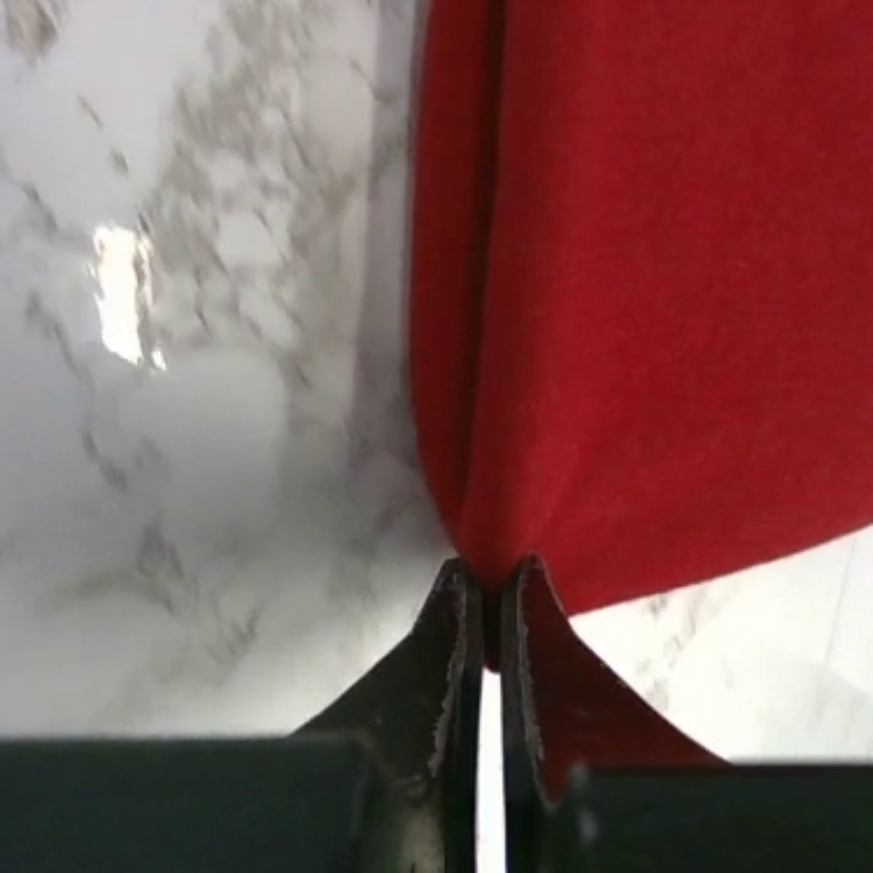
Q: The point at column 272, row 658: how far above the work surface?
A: 0.0 inches
